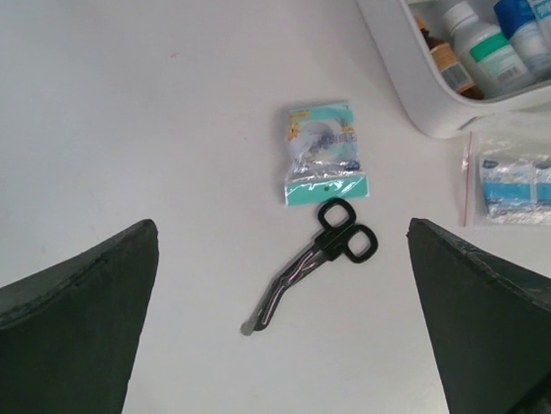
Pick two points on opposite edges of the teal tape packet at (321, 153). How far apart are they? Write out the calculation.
Real size ≈ 8.8 cm
Edge pixels: (314, 106), (328, 199)
Size in the image = sqrt((328 - 314)^2 + (199 - 106)^2) = 94 px
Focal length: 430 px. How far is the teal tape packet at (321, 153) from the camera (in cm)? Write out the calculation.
Distance from the camera = focal length * real size / size in the image = 430 * 8.8 / 94 = 40.3 cm
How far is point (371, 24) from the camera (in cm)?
42.6
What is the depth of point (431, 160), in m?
0.408
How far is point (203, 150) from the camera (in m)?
0.406
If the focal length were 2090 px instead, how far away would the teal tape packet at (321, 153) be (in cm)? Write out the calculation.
Distance from the camera = focal length * real size / size in the image = 2090 * 8.8 / 94 = 195.7 cm
